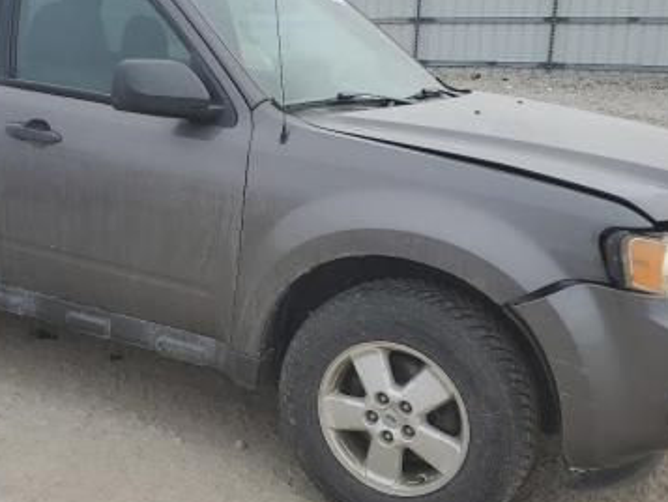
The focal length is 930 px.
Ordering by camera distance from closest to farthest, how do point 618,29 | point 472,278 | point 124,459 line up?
point 472,278
point 124,459
point 618,29

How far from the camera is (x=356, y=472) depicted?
3.02m

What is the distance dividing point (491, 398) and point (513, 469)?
224mm

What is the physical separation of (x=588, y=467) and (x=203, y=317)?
132cm

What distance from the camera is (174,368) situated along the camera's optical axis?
4220 mm

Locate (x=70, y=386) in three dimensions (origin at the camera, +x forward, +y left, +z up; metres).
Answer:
(3.95, 1.14, -0.59)

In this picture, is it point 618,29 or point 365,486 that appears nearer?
point 365,486

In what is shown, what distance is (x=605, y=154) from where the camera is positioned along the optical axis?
9.87ft

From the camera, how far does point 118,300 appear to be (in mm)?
3384

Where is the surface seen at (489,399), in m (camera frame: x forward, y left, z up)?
(2.77, -0.45, -0.43)

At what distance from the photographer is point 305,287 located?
315 cm

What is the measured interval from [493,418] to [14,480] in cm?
164

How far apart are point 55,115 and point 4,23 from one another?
0.52 meters

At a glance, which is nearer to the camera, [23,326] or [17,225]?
[17,225]

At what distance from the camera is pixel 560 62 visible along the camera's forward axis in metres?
17.9

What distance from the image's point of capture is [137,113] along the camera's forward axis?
10.3 ft

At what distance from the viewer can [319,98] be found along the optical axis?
3.34 meters

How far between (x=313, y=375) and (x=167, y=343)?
0.62 m

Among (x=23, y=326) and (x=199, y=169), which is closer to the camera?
(x=199, y=169)

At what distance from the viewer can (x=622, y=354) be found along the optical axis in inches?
104

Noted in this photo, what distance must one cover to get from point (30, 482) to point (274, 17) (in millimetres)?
1952

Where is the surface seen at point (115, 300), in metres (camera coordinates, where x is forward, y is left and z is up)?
(3.39, 0.81, -0.18)

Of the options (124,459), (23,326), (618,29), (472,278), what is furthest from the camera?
(618,29)
